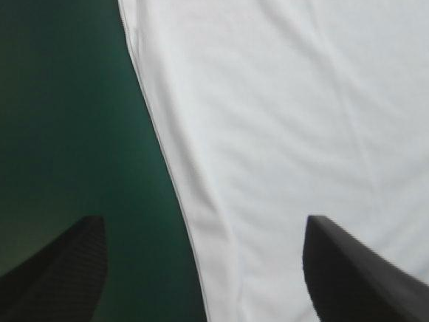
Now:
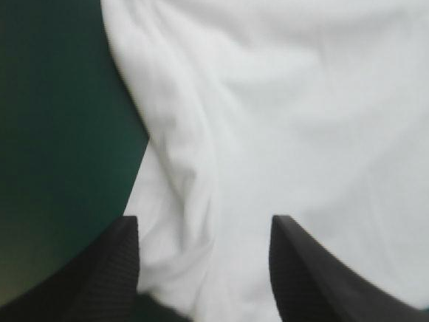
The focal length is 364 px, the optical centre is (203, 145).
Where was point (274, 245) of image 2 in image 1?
on the gripper
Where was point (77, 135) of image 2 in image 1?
[71, 132]
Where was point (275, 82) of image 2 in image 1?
[261, 65]
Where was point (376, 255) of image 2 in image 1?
[370, 230]
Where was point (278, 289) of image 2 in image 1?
on the gripper
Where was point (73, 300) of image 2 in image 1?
on the gripper
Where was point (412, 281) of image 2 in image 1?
[408, 254]
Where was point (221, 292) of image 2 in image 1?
[216, 274]
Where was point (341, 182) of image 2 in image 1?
[332, 160]
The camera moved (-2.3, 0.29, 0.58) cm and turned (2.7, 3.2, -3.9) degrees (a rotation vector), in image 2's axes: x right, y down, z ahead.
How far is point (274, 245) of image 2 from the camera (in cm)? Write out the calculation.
In image 1: it moves with the camera, so can't triangulate
Estimated depth ≈ 11.2 cm
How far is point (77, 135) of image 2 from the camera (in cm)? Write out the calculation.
In image 1: (71, 132)
Lens distortion: small
Corrected for the turn = (71, 132) rotated by (-2.7, -3.2, 3.9) degrees = (48, 139)
Shift in x = 48 − 77 = -29 px
Pixels from centre = 48 − 203 = -155 px
Depth = (focal length × move right − pixels from centre × move ahead) ÷ shift = (364 × (-2.3) − (-155) × 0.58) ÷ (-29) = (-837.2 − (-89.9)) ÷ (-29) = -747.3 ÷ (-29) = 25.8 cm
